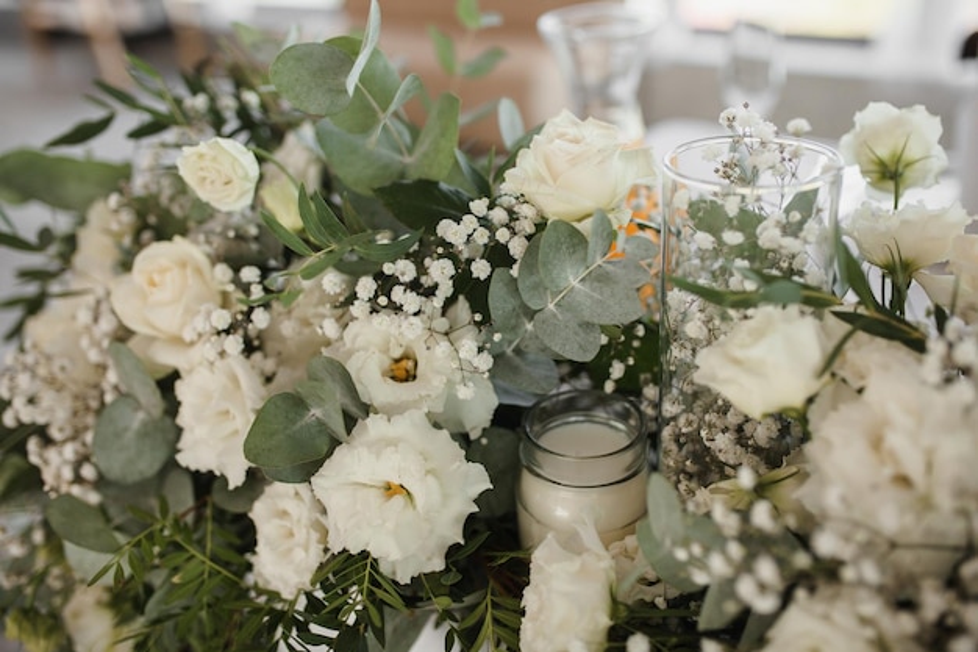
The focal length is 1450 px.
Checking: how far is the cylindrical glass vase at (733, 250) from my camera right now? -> 690 mm
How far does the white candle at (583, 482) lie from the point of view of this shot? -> 737 mm
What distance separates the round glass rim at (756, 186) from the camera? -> 680 mm
